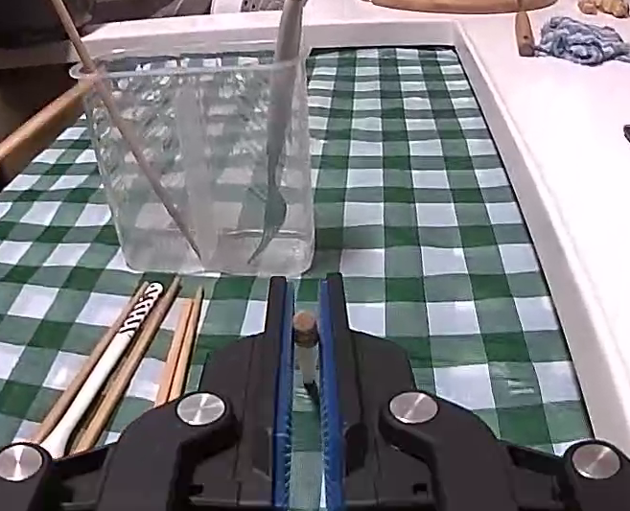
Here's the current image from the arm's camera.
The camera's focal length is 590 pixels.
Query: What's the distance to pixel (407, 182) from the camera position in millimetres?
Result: It's roughly 504 mm from the lens.
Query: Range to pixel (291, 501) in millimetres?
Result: 267 mm.
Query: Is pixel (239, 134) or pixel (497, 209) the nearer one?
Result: Pixel (239, 134) is closer.
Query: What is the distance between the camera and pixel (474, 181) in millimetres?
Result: It's 498 mm away.
